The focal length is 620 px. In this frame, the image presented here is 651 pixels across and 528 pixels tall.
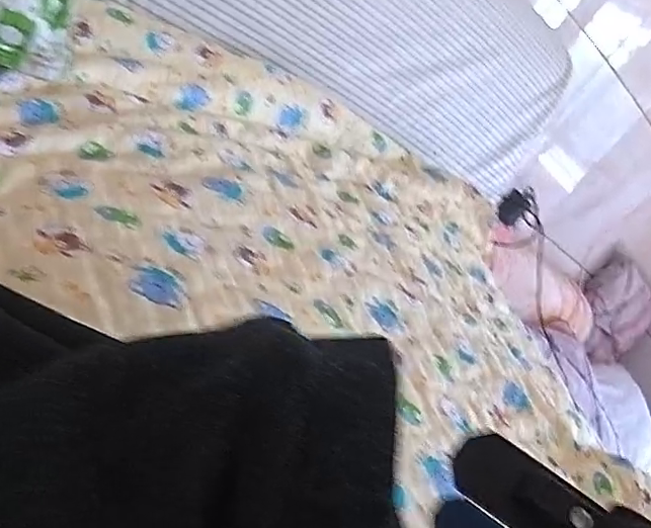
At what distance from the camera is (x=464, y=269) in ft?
2.44

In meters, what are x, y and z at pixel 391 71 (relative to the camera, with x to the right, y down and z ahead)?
(0.089, -0.250, 0.777)

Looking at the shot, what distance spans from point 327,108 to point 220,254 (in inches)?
14.90

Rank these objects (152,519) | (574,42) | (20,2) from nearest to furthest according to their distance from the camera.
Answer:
(152,519), (20,2), (574,42)

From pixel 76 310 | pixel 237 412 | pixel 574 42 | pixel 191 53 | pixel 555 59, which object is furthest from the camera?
pixel 574 42

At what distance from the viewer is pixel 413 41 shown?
0.77 meters

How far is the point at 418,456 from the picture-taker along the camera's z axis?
36.3 centimetres

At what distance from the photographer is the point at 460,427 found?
1.418 ft

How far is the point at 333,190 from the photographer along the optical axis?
64.3cm

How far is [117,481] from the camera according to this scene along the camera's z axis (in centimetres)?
13.3

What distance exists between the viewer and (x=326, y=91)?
2.435 ft

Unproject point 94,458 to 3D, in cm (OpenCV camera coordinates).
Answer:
(-5.4, 4.4, 13.3)

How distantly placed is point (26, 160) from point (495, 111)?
2.301 ft

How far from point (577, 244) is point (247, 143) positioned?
1.17 metres

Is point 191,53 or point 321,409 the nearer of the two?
point 321,409

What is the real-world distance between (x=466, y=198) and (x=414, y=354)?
405 millimetres

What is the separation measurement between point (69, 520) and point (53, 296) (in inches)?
7.44

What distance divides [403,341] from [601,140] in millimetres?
1064

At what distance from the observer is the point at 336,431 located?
16.1cm

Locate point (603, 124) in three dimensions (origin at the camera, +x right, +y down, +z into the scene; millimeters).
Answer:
(618, -337, 1277)

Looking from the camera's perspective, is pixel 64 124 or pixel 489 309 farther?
pixel 489 309

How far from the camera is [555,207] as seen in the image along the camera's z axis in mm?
1397

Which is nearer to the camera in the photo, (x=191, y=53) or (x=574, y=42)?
(x=191, y=53)
